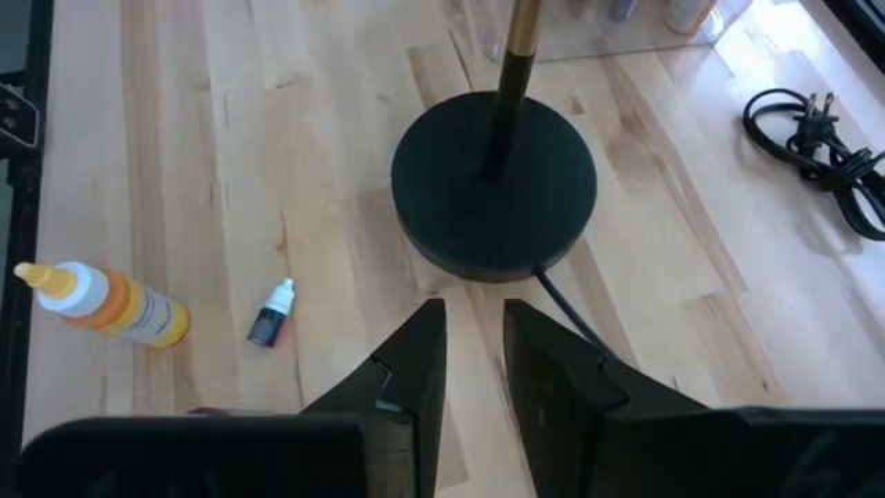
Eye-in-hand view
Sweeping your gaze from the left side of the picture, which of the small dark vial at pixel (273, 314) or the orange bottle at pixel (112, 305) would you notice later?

the small dark vial

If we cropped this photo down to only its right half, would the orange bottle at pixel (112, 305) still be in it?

no

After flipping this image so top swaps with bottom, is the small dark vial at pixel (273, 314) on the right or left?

left

